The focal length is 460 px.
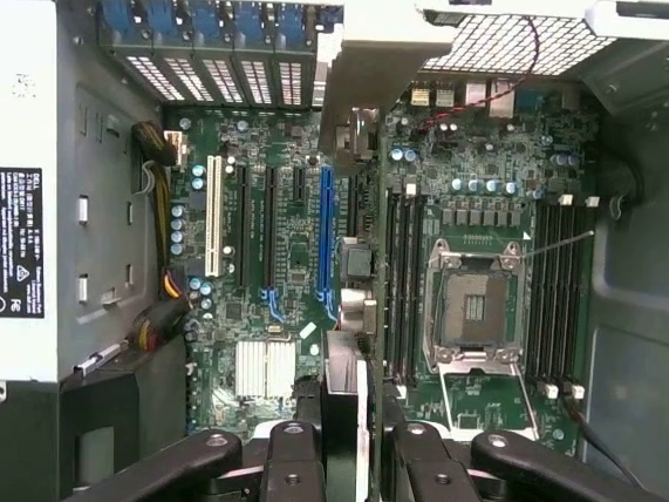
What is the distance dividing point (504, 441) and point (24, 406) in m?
0.20

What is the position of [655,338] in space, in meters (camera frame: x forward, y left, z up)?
(0.299, -0.206, -0.056)

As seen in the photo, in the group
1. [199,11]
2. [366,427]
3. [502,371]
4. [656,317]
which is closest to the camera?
[366,427]

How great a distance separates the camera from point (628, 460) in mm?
319

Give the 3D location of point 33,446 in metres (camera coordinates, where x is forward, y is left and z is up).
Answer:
(0.194, 0.132, -0.086)

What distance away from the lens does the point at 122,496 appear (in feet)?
0.26

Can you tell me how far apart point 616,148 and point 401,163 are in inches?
6.11

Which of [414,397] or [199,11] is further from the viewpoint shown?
[414,397]

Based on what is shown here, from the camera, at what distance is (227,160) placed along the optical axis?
0.34 meters

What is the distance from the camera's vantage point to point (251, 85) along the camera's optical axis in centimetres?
28.6

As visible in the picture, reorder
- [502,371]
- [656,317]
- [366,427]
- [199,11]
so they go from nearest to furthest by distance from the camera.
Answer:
1. [366,427]
2. [199,11]
3. [656,317]
4. [502,371]

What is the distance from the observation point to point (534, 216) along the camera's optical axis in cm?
35.8

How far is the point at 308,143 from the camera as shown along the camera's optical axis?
13.53 inches

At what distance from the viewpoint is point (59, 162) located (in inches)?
7.72

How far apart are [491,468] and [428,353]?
26.1cm

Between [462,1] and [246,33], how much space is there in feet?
0.33

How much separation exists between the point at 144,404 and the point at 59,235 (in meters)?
0.10

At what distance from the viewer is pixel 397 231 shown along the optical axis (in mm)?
349

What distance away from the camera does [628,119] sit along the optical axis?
1.057 ft

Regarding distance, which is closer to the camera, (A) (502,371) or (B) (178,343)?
(B) (178,343)

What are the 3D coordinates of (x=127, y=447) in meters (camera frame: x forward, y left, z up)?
(0.228, 0.105, -0.100)

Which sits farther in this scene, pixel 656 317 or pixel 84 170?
pixel 656 317

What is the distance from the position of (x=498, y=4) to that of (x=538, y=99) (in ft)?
0.56
